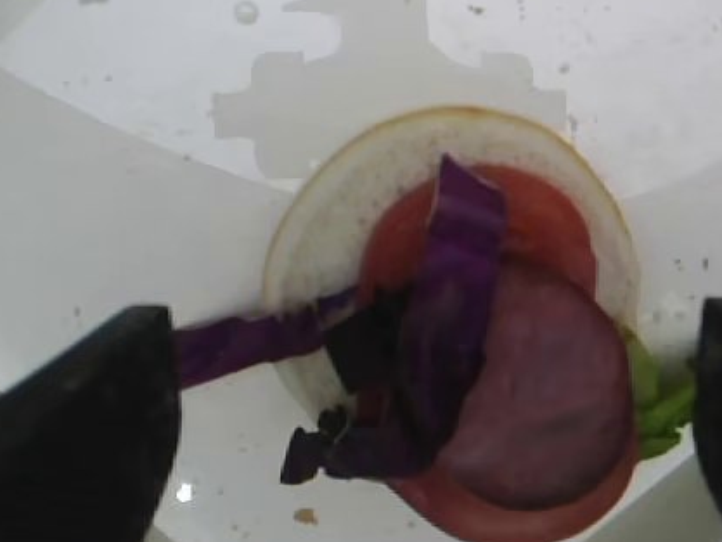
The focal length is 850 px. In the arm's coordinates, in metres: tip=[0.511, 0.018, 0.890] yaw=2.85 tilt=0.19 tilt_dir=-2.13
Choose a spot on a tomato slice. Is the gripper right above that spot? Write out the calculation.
Tomato slice: at (546, 220)
Going straight down, the gripper lands at: (419, 233)
Offset right in the image ≈ 0.030 m
Offset up in the image ≈ 0.000 m
Image right, in the arm's axes = (cos(yaw), sin(yaw)) = (cos(2.85), sin(2.85)) = (-0.958, 0.287)
Image up, in the arm's axes = (-sin(yaw), cos(yaw)) = (-0.287, -0.958)
Move = offset right × image right + offset up × image up = 0.030 × (-0.958, 0.287) + 0.000 × (-0.287, -0.958) = (-0.029, 0.009) m
Target = tip + move = (0.511, 0.018) + (-0.029, 0.009) = (0.482, 0.027) m
Length of the move = √((-0.029)² + 0.009²) = 0.030 m
Lined up (within 0.02 m)? 0.030 ≥ 0.02, so no
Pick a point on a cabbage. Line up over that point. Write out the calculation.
Cabbage: at (414, 369)
Going straight down, the gripper lands at: (419, 233)
Offset right in the image ≈ -0.001 m
Offset up in the image ≈ -0.027 m
Image right, in the arm's axes = (cos(yaw), sin(yaw)) = (cos(2.85), sin(2.85)) = (-0.958, 0.287)
Image up, in the arm's axes = (-sin(yaw), cos(yaw)) = (-0.287, -0.958)
Move = offset right × image right + offset up × image up = -0.001 × (-0.958, 0.287) + (-0.027) × (-0.287, -0.958) = (0.009, 0.026) m
Target = tip + move = (0.511, 0.018) + (0.009, 0.026) = (0.520, 0.044) m
Length of the move = √(0.009² + 0.026²) = 0.028 m
Lined up before moving (within 0.02 m)? 0.028 ≥ 0.02, so no
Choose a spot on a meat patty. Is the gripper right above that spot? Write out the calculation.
Meat patty: at (544, 388)
Going straight down, the gripper lands at: (419, 233)
Offset right in the image ≈ 0.029 m
Offset up in the image ≈ -0.036 m
Image right, in the arm's axes = (cos(yaw), sin(yaw)) = (cos(2.85), sin(2.85)) = (-0.958, 0.287)
Image up, in the arm's axes = (-sin(yaw), cos(yaw)) = (-0.287, -0.958)
Move = offset right × image right + offset up × image up = 0.029 × (-0.958, 0.287) + (-0.036) × (-0.287, -0.958) = (-0.017, 0.043) m
Target = tip + move = (0.511, 0.018) + (-0.017, 0.043) = (0.494, 0.061) m
Length of the move = √((-0.017)² + 0.043²) = 0.046 m
Lined up (within 0.02 m)? 0.046 ≥ 0.02, so no
